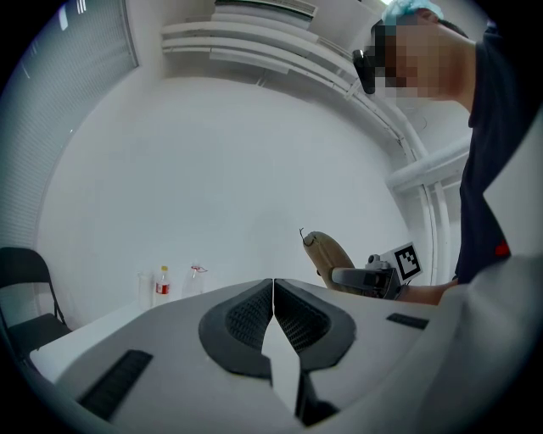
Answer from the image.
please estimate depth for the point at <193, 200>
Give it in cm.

about 61.7 cm

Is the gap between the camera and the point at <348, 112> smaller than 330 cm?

yes

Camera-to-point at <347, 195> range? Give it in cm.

about 94.1 cm

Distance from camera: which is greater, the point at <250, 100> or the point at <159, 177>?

the point at <250, 100>

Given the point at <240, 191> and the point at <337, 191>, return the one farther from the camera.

the point at <337, 191>

